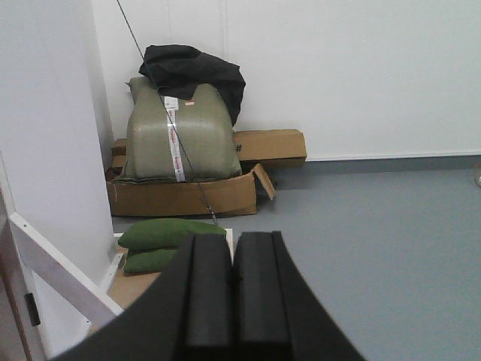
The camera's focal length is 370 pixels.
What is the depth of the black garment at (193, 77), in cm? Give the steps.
Actual span ≈ 58.8 cm
Opposite edges: (144, 56), (241, 97)
Span in the image = √((241 − 144)² + (97 − 56)²) = 105 px
Depth = focal length × actual span / span in the image = 370 × 58.8 / 105 = 207.2 cm
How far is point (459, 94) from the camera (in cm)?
242.8
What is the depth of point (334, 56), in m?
2.32
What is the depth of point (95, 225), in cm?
146.8
